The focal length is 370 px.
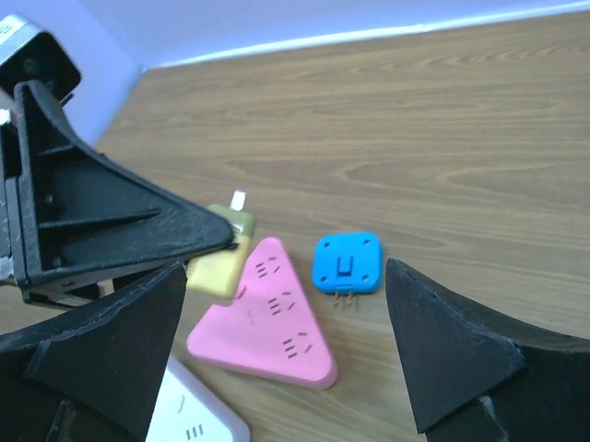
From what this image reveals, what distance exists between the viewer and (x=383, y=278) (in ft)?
1.092

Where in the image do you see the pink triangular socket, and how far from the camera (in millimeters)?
(277, 322), 315 millimeters

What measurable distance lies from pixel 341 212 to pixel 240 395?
20.6 cm

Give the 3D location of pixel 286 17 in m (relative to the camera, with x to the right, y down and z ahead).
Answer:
(-0.017, -0.323, 0.568)

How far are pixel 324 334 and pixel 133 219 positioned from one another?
0.219 m

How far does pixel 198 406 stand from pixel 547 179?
361mm

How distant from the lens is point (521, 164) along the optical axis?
1.100 feet

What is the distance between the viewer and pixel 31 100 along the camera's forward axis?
169 millimetres

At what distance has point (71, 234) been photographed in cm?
16.0

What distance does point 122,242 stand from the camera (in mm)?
164

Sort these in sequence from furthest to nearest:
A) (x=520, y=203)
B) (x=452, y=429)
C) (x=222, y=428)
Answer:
(x=520, y=203) > (x=222, y=428) > (x=452, y=429)

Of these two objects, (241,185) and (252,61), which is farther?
(252,61)

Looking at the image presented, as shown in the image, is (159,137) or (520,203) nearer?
(520,203)

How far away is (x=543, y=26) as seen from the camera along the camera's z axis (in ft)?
1.327

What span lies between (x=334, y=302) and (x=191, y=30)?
1.918 ft

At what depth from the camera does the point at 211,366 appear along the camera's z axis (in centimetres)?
36.1

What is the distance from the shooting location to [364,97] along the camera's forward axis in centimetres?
46.4

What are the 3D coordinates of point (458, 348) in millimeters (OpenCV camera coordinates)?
(37, 28, 82)
